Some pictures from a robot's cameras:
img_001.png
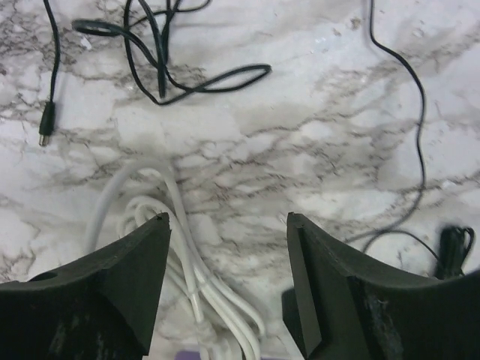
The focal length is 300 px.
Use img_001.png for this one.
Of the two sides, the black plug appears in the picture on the left.
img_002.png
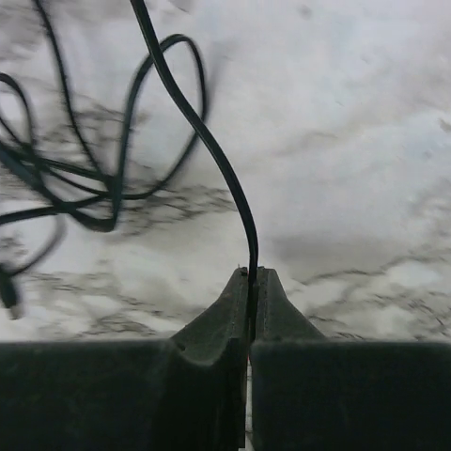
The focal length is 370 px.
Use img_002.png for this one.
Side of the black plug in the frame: left.
